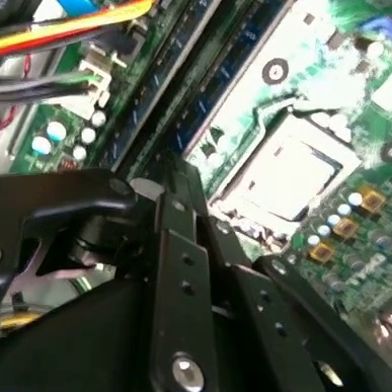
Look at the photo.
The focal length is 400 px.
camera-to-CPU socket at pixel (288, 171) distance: 19.5cm.
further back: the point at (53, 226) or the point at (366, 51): The point at (366, 51).
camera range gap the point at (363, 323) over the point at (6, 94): 15.4cm.
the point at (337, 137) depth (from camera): 19.3cm.
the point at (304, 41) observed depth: 17.0cm.
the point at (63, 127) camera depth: 16.4cm.
